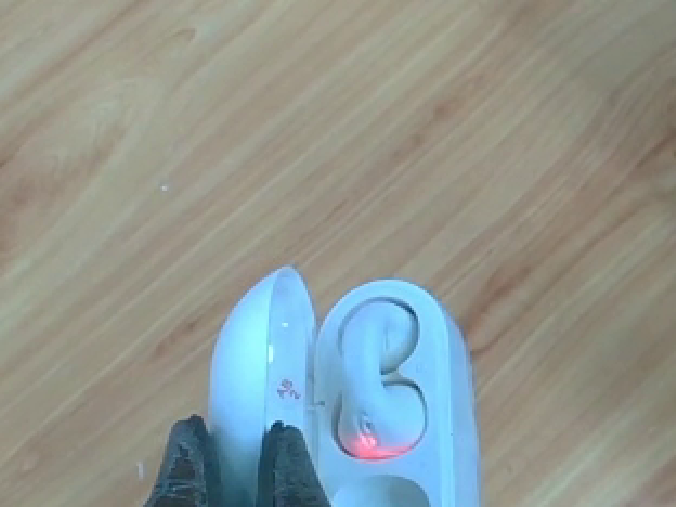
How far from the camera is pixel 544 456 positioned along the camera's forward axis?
1.205 feet

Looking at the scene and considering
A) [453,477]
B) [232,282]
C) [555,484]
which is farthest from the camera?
[232,282]

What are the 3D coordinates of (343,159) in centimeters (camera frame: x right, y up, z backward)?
(0.1, 4.1, -41.8)

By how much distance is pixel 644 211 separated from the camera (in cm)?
40.2

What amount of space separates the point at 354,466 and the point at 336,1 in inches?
13.38

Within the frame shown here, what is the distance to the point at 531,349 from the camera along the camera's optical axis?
1.257 ft

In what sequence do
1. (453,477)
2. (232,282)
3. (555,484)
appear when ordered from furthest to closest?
1. (232,282)
2. (555,484)
3. (453,477)

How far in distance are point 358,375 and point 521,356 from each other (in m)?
0.247

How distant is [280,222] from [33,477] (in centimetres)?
15.1

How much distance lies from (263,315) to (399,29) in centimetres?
32.6

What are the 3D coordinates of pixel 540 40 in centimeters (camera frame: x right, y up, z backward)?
(8.8, 9.4, -43.4)

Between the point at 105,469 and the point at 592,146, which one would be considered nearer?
the point at 105,469

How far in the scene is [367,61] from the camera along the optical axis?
0.435 meters

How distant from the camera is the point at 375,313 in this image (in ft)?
0.500

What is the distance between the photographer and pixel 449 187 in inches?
16.17

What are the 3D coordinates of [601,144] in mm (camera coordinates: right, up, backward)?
(110, 45, -414)

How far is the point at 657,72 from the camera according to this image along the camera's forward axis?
0.425 m

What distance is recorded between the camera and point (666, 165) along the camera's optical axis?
409mm

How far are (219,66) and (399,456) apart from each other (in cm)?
32.5

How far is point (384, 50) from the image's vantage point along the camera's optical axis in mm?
436

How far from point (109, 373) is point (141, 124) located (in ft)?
0.386

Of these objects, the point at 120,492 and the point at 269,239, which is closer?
the point at 120,492

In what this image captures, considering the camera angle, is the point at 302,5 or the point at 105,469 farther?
the point at 302,5
